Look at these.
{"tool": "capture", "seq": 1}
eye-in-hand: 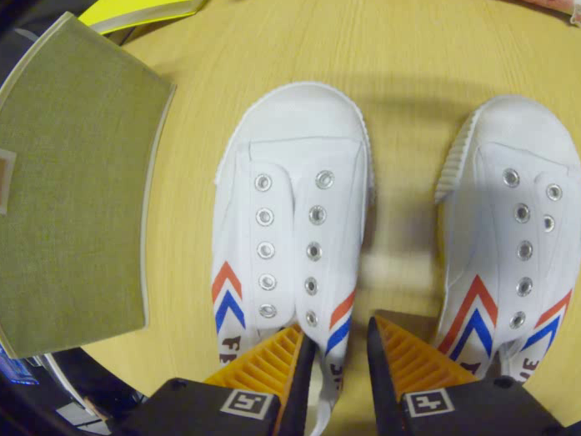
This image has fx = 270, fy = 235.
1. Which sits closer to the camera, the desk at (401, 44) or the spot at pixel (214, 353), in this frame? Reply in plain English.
That would be the desk at (401, 44).
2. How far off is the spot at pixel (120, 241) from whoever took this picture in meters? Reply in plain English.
0.183 metres, roughly.
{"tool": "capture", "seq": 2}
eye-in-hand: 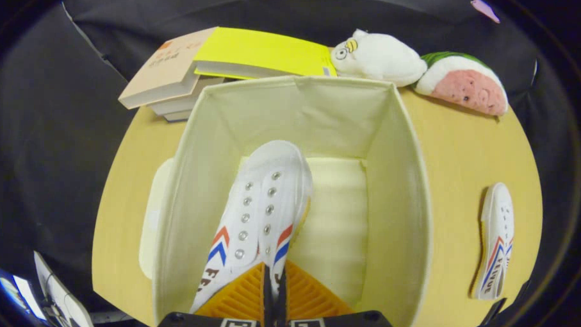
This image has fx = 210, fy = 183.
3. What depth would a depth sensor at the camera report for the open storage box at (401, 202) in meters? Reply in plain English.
Depth: 0.164 metres.
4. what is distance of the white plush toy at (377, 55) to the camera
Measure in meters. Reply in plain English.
About 0.301 metres from the camera.
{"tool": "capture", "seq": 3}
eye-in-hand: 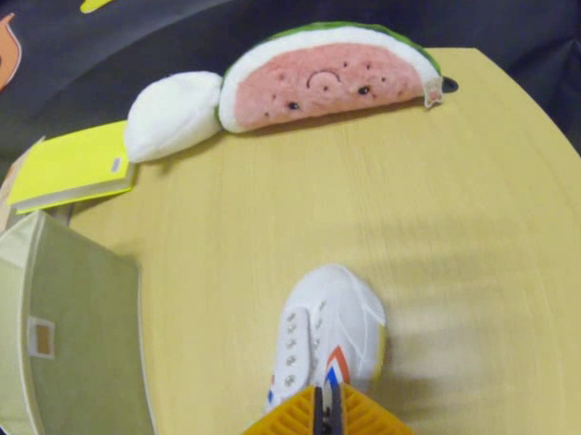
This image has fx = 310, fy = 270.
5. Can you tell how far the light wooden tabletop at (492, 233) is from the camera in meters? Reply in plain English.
Close to 0.215 metres.
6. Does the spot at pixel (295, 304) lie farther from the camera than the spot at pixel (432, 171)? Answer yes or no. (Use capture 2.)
no
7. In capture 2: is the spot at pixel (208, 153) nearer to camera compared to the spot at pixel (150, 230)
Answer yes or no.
yes
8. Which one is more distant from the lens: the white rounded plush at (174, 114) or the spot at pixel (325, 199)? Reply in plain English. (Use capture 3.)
The more distant is the white rounded plush at (174, 114).
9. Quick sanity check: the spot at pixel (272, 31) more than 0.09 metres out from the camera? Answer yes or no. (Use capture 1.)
yes
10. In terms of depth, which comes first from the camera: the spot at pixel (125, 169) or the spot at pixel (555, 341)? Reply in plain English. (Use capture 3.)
The spot at pixel (555, 341) is nearer the lens.
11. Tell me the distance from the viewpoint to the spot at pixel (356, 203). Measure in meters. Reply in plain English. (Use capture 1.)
Its depth is about 0.110 metres.
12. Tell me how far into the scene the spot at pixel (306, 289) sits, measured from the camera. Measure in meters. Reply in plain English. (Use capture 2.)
0.096 metres, roughly.
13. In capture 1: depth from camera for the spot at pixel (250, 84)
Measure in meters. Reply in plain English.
It's 0.177 metres away.
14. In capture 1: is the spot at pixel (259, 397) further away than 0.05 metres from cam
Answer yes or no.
yes
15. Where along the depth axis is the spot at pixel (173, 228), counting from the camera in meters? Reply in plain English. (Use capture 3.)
The depth is 0.327 metres.
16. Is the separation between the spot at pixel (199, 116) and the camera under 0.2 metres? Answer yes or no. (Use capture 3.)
no
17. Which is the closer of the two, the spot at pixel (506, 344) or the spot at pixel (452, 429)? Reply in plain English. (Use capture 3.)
The spot at pixel (452, 429) is in front.
